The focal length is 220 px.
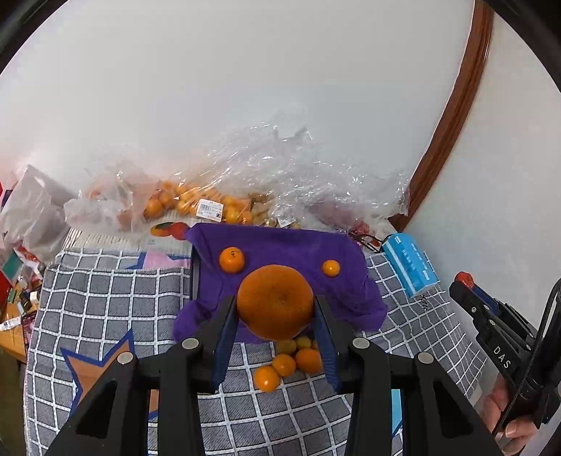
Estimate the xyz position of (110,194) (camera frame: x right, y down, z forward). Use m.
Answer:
(-0.260, -0.057, 0.268)

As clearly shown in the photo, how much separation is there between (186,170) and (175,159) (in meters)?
0.057

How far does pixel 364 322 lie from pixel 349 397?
12.9 centimetres

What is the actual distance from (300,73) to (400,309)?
0.535m

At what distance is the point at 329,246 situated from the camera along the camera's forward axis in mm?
463

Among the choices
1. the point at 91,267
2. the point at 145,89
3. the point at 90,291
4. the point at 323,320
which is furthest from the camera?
the point at 145,89

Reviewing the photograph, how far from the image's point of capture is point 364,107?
472 mm

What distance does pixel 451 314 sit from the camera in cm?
45.7

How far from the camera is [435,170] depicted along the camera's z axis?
592 mm

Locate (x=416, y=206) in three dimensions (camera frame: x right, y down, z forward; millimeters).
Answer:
(480, -83, 683)

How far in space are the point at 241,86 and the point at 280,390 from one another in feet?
1.731

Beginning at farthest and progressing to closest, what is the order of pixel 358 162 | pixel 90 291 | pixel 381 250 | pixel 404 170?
pixel 404 170 → pixel 358 162 → pixel 381 250 → pixel 90 291

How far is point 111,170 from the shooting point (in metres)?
0.249

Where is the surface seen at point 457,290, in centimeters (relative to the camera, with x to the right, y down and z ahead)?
(17.3, 5.6, 16.0)

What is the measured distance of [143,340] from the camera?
0.758ft

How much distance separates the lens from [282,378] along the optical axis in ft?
0.838

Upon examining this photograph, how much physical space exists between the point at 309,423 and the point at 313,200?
0.398 metres

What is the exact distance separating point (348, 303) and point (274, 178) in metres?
0.290

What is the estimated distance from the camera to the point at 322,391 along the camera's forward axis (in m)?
0.251

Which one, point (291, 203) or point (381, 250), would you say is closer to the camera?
point (291, 203)

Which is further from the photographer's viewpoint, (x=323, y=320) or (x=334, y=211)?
(x=334, y=211)

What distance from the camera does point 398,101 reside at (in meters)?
0.471

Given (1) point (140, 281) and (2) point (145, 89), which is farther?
(2) point (145, 89)
